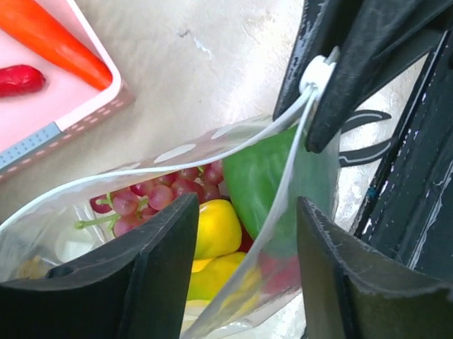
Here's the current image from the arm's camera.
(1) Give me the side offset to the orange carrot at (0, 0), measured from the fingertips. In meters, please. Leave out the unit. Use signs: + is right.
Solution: -0.241
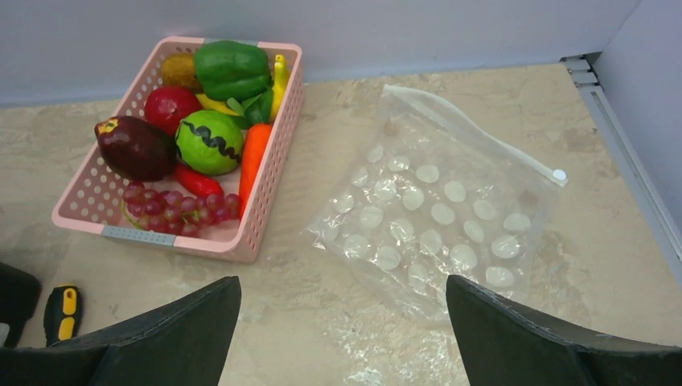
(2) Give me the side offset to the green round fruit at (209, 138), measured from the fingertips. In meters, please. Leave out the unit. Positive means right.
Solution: -0.155
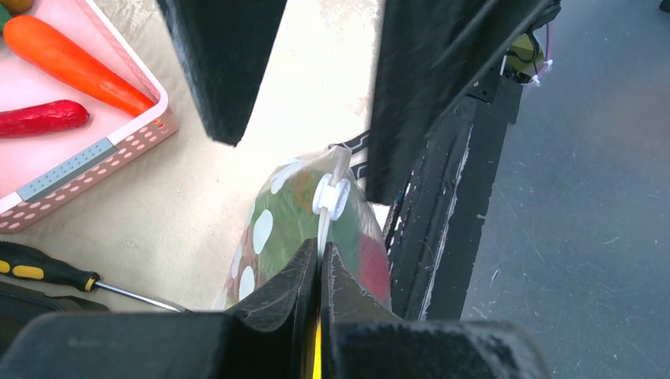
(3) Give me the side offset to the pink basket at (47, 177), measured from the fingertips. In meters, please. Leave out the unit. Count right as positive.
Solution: -0.237
